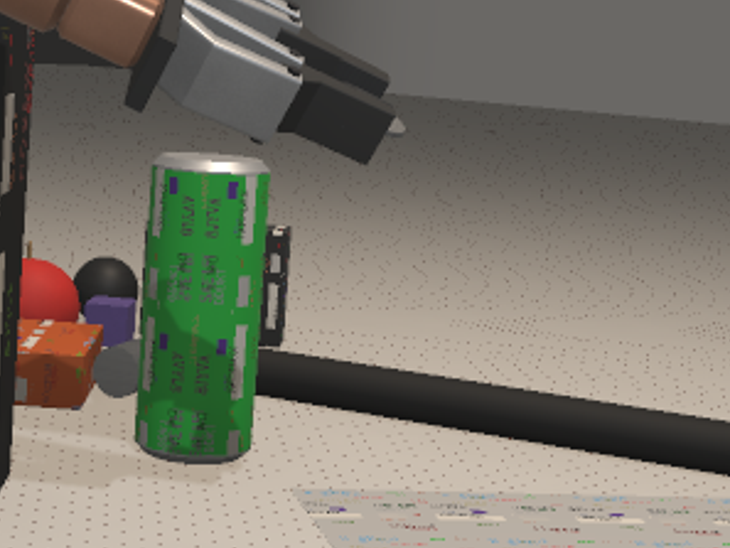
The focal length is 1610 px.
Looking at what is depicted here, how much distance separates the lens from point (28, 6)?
19.07 inches

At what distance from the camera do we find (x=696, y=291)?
4.558ft

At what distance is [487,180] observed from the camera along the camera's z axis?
2.36m

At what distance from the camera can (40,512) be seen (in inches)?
24.51

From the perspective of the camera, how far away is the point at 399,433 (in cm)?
80.2

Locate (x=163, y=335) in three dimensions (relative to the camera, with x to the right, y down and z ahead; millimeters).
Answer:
(-88, 27, 703)

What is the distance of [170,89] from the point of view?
482 mm

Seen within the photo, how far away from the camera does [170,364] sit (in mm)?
702

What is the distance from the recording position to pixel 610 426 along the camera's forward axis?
0.78 meters

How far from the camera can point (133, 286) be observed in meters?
1.01

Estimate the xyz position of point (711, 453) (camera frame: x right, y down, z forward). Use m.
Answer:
(0.157, 0.081, 0.768)
